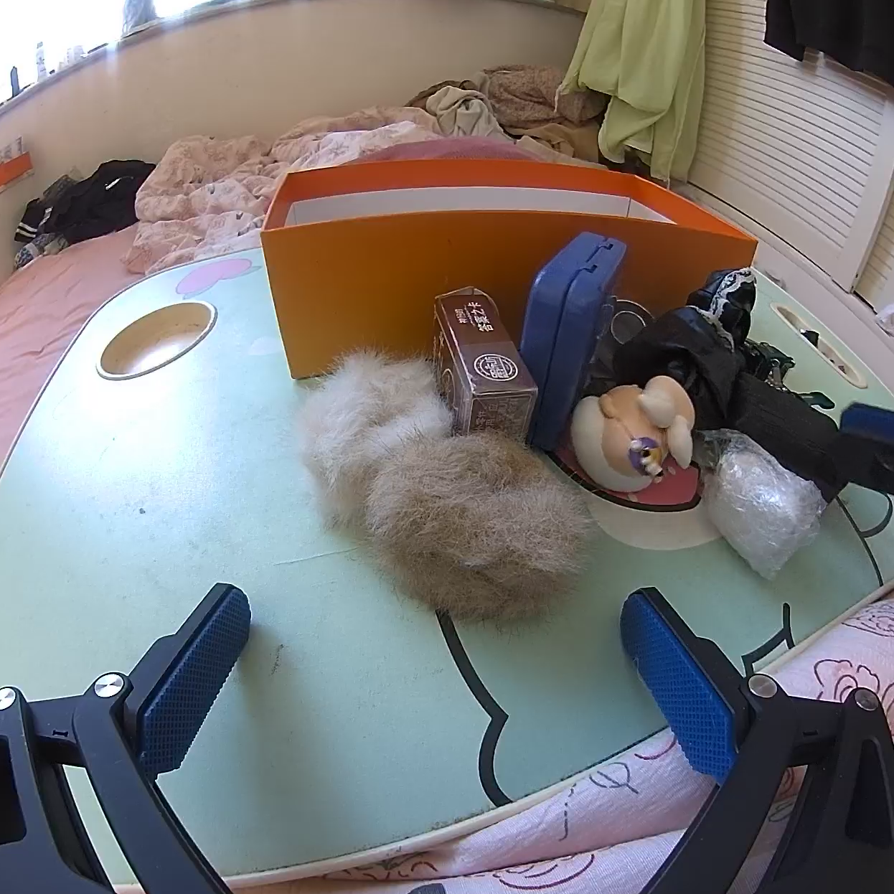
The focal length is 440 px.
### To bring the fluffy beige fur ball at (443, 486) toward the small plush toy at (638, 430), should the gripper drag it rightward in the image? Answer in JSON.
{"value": "yes"}

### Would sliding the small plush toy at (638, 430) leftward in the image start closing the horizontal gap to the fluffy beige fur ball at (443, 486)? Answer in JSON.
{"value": "yes"}

